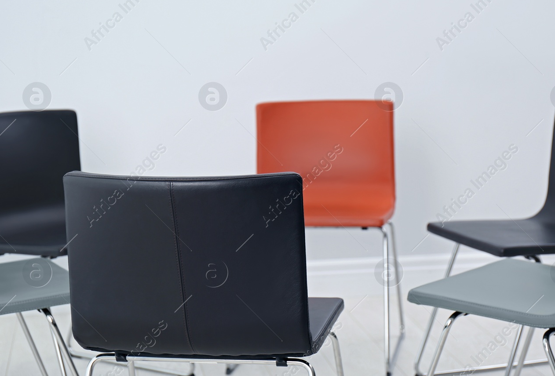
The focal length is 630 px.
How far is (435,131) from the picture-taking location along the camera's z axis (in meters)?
2.94

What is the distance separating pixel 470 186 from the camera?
3002 millimetres

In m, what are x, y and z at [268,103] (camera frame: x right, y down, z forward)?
(-0.04, -0.35, 2.63)

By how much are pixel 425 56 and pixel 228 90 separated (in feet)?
3.02

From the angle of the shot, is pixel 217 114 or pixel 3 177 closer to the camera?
pixel 3 177

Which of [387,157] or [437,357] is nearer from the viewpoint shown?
[437,357]

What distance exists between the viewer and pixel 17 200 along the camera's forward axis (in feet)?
7.86

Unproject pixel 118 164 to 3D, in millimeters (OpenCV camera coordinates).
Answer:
(-703, -105, 2833)

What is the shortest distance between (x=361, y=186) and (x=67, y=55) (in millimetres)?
1358

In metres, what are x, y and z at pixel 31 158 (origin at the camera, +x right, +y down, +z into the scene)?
(-0.94, -0.11, 2.45)

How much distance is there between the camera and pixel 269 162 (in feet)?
8.55

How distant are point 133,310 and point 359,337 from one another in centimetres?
146

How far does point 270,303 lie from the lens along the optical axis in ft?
3.85

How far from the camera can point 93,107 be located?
9.07ft

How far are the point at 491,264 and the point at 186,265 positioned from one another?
1076 mm

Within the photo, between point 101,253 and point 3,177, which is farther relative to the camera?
point 3,177

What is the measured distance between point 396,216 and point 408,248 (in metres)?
0.18

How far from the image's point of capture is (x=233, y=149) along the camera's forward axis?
2.87 metres

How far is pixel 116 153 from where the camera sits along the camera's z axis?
2821mm

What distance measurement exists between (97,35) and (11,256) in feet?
3.62

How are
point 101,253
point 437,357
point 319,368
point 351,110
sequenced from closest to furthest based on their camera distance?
1. point 101,253
2. point 437,357
3. point 319,368
4. point 351,110

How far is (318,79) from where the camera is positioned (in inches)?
113

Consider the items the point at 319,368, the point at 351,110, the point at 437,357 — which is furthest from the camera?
the point at 351,110
